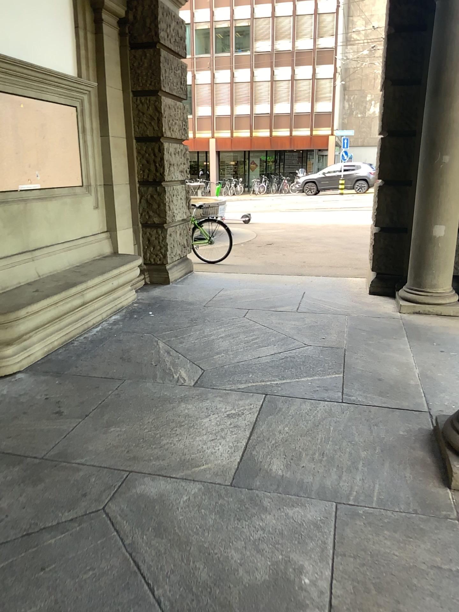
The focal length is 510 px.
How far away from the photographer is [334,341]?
13.9ft

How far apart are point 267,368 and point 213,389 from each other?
531 millimetres

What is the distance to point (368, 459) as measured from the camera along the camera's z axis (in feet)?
8.44

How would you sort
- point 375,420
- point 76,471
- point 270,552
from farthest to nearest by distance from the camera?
1. point 375,420
2. point 76,471
3. point 270,552

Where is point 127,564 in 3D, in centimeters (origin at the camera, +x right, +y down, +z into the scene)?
(-38, 98, 189)

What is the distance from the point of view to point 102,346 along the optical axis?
4.13 meters

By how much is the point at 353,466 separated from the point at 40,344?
2.54 meters

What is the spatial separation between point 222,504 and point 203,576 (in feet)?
1.36

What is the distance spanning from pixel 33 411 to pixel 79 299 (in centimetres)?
148

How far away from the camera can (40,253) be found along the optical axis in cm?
445

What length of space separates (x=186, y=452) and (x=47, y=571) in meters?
0.91

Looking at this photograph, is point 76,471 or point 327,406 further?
point 327,406

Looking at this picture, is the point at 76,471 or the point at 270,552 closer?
the point at 270,552

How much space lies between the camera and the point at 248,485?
2369 millimetres

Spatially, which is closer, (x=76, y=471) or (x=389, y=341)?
(x=76, y=471)

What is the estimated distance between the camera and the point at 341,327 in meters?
4.58

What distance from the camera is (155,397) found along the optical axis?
3256mm

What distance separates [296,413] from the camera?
3.05 m

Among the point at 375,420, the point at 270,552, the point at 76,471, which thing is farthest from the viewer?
the point at 375,420

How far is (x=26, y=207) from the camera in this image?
4301 millimetres

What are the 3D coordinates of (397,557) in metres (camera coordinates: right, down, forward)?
(0.64, 0.98, 1.94)

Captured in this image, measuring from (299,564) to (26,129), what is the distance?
154 inches

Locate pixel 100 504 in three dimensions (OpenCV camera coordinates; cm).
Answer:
(-56, 90, 223)
